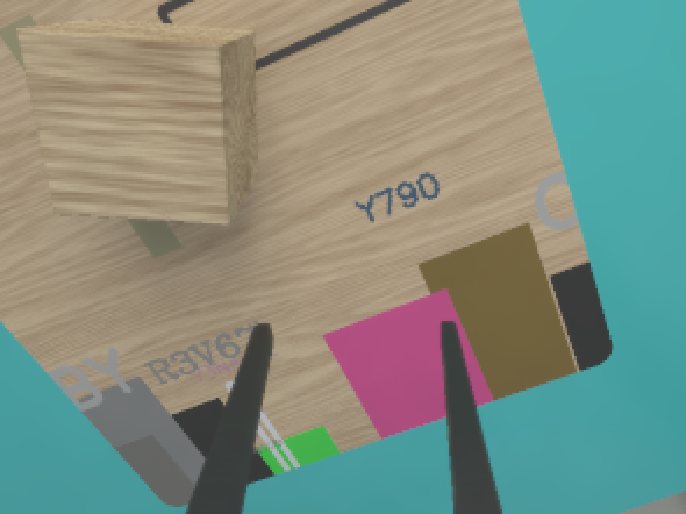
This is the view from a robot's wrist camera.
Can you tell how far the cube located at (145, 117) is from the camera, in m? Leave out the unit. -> 0.170
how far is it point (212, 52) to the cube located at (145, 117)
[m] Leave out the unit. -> 0.028
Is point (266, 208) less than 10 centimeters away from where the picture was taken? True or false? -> false
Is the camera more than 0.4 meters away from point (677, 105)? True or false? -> false
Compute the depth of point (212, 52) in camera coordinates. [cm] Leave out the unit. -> 16.1
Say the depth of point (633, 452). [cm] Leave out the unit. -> 28.8
